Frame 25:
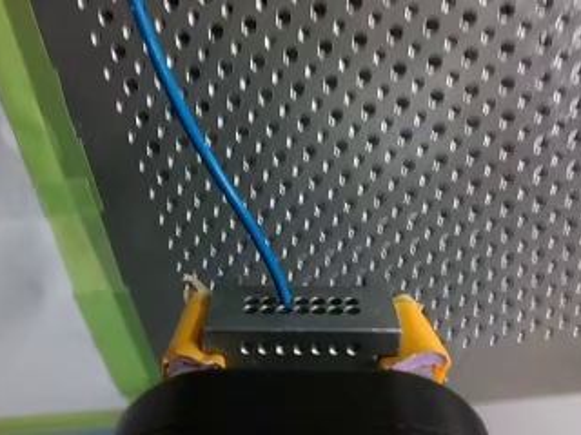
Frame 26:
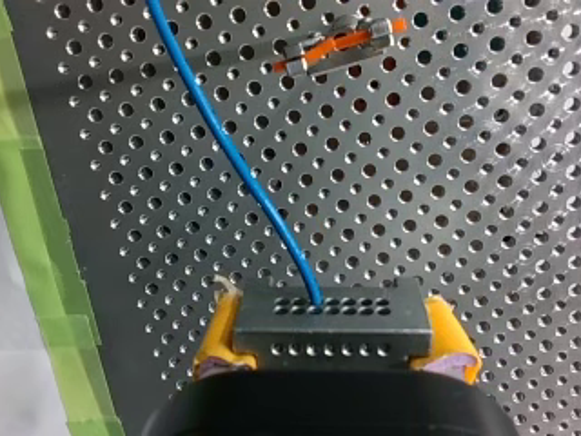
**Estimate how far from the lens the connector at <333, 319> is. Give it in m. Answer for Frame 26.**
0.105 metres.

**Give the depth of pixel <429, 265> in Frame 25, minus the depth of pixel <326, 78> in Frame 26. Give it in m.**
0.049 metres.

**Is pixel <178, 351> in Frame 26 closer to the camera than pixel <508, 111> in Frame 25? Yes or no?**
No.

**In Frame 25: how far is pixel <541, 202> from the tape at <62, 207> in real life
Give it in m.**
0.317 metres.

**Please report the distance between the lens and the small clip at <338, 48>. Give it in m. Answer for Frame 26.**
0.159 metres.

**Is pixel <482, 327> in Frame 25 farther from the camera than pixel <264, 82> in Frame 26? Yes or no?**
Yes.

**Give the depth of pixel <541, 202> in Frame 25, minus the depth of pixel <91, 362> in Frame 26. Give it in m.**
-0.063 metres.

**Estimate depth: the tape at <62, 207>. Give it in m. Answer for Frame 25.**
0.379 metres.

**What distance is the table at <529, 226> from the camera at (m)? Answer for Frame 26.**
0.325 metres.

